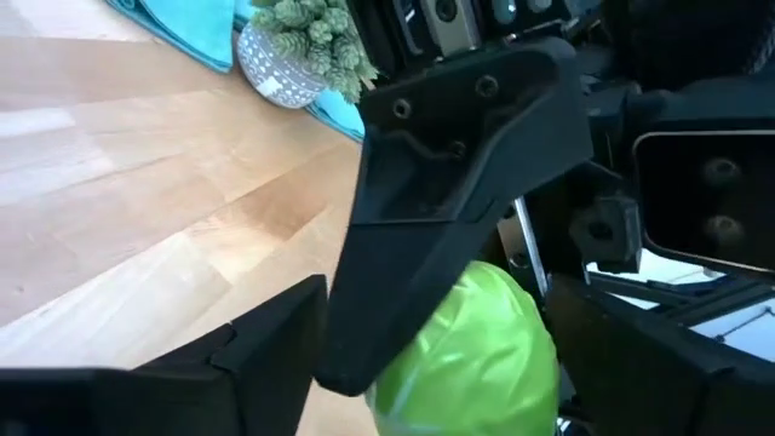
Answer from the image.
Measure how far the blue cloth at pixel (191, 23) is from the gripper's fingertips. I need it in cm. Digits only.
35.7
